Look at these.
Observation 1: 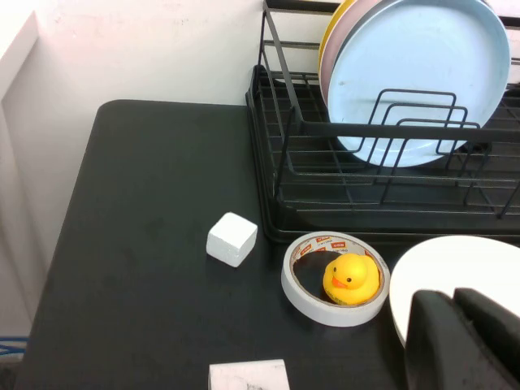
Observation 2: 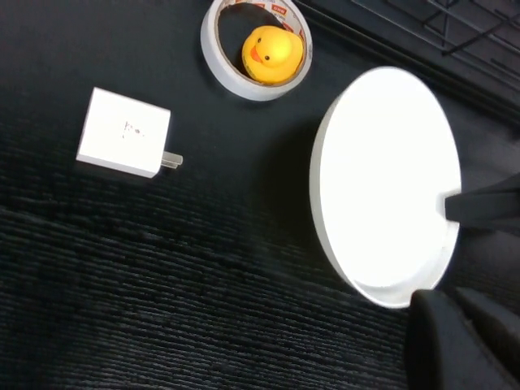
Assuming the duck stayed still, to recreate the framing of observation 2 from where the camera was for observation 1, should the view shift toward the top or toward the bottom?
toward the bottom
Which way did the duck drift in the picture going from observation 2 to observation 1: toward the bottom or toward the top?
toward the bottom
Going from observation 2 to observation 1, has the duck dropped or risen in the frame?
dropped
